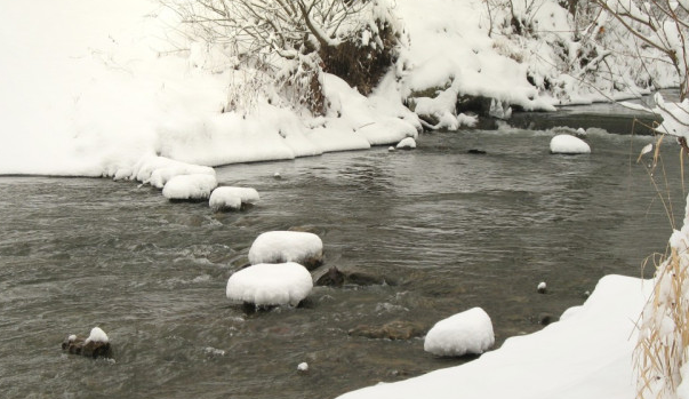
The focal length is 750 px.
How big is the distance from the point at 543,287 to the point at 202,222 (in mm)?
3874

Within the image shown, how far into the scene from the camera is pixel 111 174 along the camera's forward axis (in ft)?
35.0

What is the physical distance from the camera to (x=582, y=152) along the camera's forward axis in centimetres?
1270

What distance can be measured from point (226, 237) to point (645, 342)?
5245 millimetres

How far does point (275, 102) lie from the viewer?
43.6 ft

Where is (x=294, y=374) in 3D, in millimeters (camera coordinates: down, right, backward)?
(1116, -322, -4796)

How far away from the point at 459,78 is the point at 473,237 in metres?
9.14

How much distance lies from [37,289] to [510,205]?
557 cm

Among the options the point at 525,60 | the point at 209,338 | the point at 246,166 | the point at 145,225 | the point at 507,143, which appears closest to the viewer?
the point at 209,338

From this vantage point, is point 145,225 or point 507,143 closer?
point 145,225

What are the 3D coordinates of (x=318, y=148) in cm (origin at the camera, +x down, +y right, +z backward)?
(-90, -46, -1304)

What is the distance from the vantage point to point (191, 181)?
30.8ft

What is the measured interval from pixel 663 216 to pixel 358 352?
16.8 feet

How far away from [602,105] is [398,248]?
12.8 meters

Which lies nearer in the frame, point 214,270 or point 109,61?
point 214,270

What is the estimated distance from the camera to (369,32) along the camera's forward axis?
50.5 ft

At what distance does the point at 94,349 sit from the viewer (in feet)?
16.3

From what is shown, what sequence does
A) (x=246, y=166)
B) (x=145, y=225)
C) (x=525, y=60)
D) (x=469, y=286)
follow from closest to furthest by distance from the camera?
(x=469, y=286)
(x=145, y=225)
(x=246, y=166)
(x=525, y=60)

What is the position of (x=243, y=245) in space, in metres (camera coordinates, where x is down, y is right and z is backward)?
(0.46, -1.01, -7.51)

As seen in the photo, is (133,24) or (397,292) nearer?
(397,292)

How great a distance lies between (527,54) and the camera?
19182 millimetres

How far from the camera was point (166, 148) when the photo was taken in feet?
36.9

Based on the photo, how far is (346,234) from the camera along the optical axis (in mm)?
7939
